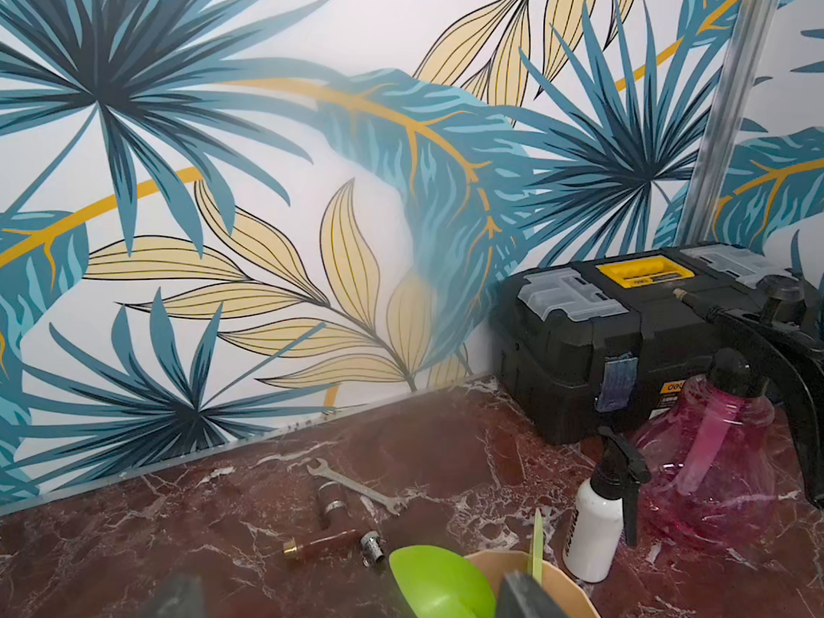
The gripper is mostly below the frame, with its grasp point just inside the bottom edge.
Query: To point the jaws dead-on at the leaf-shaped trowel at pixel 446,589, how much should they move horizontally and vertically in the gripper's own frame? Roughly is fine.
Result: Right by 0.08 metres; down by 0.28 metres.
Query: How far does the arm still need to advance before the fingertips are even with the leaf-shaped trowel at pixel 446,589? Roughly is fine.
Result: ~0.20 metres.
